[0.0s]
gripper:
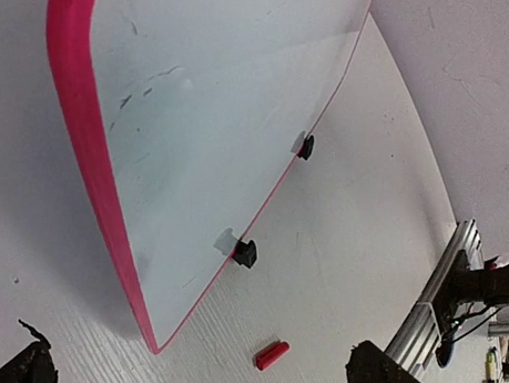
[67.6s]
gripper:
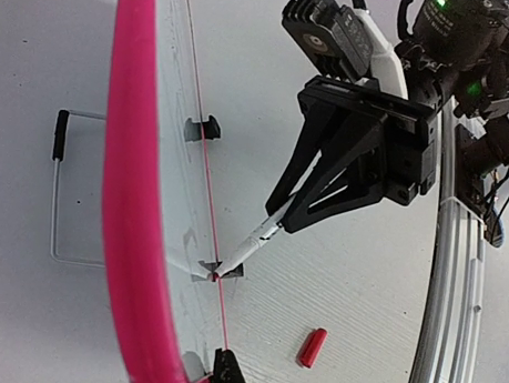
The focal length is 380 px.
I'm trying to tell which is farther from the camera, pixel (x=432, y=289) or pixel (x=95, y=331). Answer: pixel (x=432, y=289)
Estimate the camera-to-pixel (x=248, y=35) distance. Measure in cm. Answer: 53.8cm
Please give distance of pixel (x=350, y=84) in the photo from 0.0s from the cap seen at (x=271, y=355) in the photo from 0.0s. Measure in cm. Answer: 42.6cm
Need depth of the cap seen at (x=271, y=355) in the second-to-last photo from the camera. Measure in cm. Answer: 36.4cm
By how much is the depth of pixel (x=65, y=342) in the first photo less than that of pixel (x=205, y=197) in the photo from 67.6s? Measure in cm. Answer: 12.3cm
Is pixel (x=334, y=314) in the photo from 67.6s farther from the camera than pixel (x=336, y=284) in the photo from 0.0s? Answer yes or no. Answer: no
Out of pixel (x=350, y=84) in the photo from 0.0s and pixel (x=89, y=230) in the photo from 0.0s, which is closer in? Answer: pixel (x=89, y=230) in the photo from 0.0s
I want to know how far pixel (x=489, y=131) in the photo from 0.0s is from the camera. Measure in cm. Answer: 67.6cm
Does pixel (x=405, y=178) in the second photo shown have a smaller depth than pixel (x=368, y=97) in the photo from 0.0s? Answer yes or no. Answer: yes
